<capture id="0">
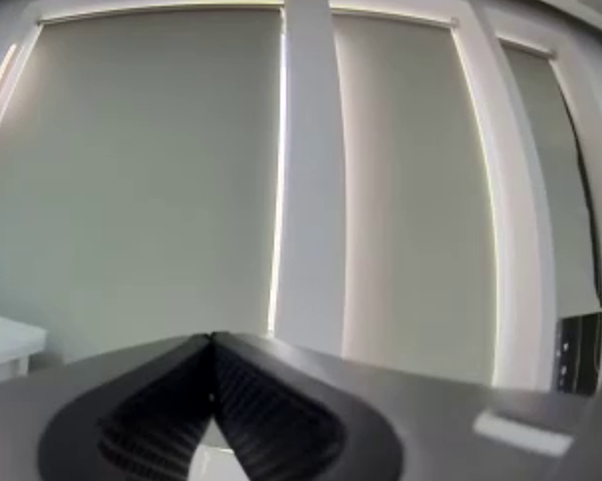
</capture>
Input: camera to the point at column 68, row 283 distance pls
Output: roughly 3.2 ft
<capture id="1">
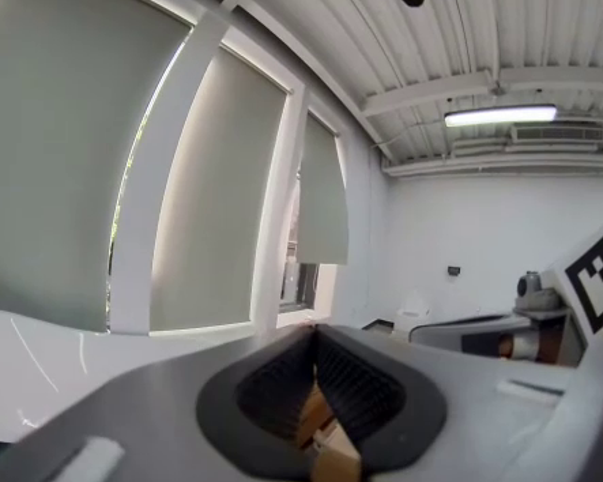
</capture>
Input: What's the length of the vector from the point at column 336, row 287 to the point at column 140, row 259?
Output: roughly 6.1 ft
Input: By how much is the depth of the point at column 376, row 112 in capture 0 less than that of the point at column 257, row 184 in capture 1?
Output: 0.8 ft
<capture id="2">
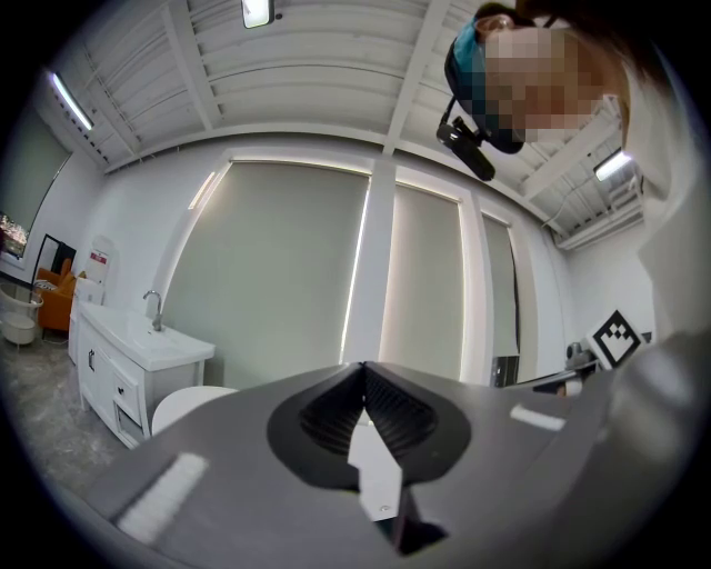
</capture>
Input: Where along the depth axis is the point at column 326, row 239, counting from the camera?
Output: roughly 4.1 ft
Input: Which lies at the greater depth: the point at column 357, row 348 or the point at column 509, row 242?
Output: the point at column 509, row 242
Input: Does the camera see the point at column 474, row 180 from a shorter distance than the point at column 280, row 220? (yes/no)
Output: no
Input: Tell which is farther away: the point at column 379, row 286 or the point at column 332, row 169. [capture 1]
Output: the point at column 379, row 286
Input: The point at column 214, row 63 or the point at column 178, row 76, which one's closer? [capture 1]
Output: the point at column 178, row 76
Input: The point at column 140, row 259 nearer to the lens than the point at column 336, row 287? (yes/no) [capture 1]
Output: yes
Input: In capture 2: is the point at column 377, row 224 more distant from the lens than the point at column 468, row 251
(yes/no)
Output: no
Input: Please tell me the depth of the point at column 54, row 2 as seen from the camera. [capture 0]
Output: roughly 3.2 ft
